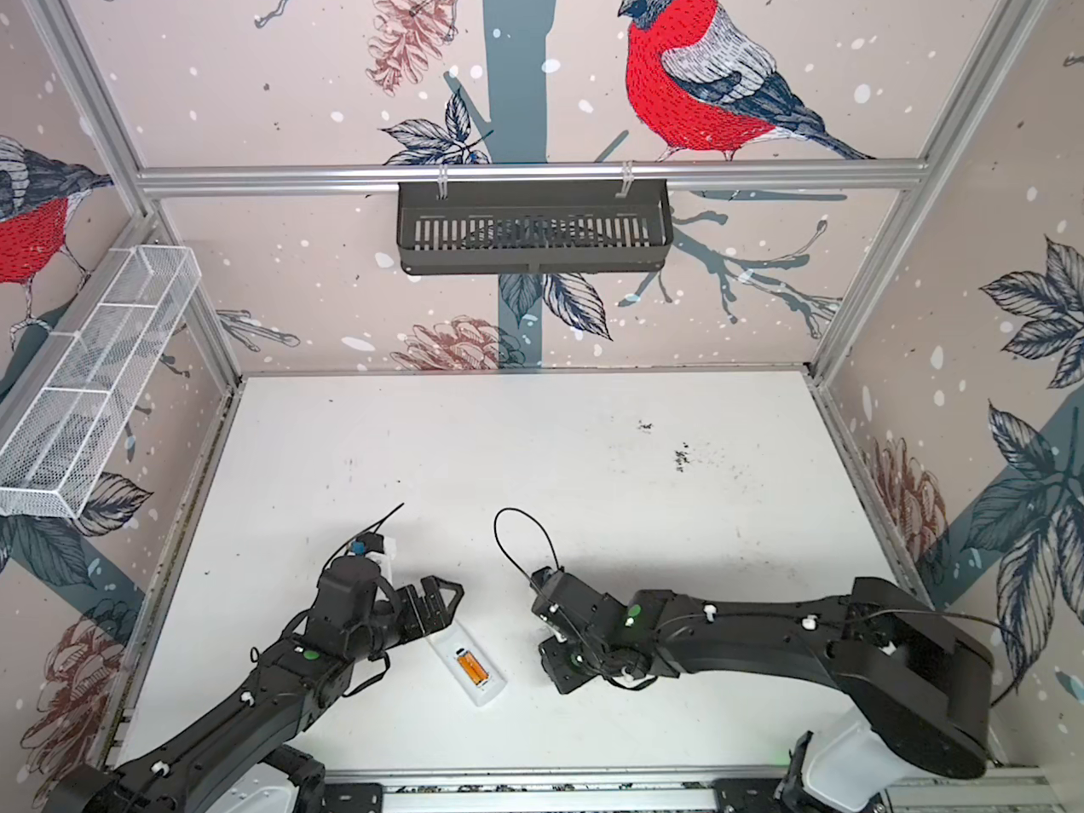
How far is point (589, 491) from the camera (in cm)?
106.8
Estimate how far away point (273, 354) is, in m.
1.262
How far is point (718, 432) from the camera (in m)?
1.153
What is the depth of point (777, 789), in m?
0.751
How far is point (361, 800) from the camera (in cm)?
75.7
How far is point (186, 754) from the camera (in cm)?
48.2
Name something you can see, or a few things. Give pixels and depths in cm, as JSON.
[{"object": "white wire mesh basket", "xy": [49, 458], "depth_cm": 72.4}]
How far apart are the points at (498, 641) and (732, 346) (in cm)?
75.7
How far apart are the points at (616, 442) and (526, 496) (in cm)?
20.1
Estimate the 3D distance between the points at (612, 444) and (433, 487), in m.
0.334
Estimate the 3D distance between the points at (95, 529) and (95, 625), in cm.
13.5
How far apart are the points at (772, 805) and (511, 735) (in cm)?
32.2
